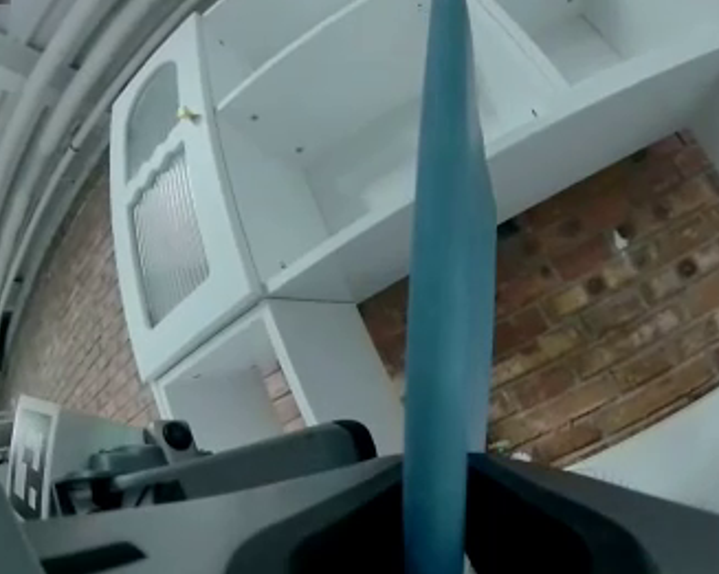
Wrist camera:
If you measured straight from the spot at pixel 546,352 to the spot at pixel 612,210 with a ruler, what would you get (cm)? 29.3 centimetres
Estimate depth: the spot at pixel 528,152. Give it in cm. 31.8 centimetres
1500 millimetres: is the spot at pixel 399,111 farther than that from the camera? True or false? false
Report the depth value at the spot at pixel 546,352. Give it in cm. 51.8 centimetres
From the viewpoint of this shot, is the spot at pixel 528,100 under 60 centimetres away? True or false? true
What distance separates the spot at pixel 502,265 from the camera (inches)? 22.2 inches
